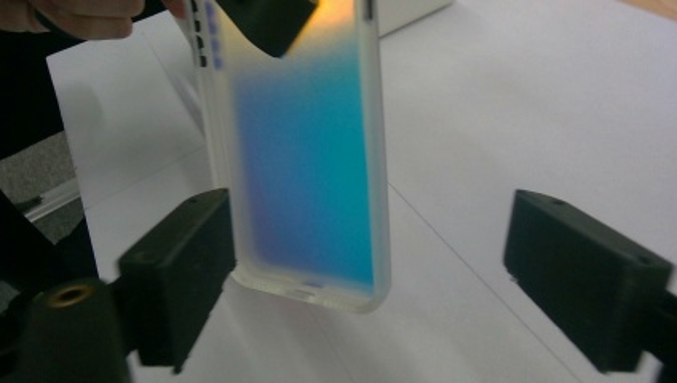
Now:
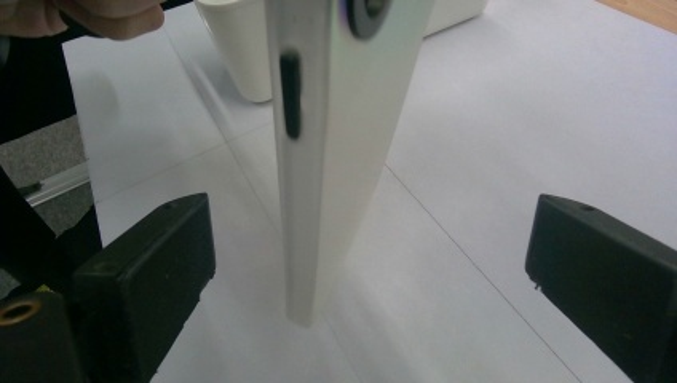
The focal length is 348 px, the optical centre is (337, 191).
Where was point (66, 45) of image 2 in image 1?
[50, 59]
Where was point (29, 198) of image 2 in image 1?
[29, 213]
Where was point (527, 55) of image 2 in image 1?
[499, 40]
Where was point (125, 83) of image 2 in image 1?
[109, 93]
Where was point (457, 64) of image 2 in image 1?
[431, 54]
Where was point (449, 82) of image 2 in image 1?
[423, 71]
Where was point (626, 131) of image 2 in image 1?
[595, 109]
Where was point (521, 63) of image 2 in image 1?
[493, 48]
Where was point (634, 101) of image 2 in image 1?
[603, 79]
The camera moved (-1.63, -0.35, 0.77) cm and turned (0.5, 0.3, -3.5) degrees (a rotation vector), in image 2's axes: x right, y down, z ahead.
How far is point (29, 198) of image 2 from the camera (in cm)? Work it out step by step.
Same point in image 1: (29, 213)
Lens distortion: small
Without the rotation = (29, 213) rotated by (-0.5, -0.3, 3.5) degrees = (25, 197)
Shift in x = 25 - 29 = -4 px, too small to triangulate
Estimated depth ~ 122.2 cm
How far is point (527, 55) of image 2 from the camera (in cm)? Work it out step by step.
Same point in image 1: (499, 40)
Lens distortion: small
Without the rotation = (499, 40) rotated by (-0.5, -0.3, 3.5) degrees = (505, 54)
Shift in x = 505 - 527 = -22 px
Pixels from centre = 505 - 337 = 168 px
Depth = (focal length * move right - pixels from centre * move ahead) / shift = (348 * (-1.63) - 168 * 0.77) / (-22) = (-567.24 - 129.36) / (-22) = -696.6 / (-22) = 31.7 cm
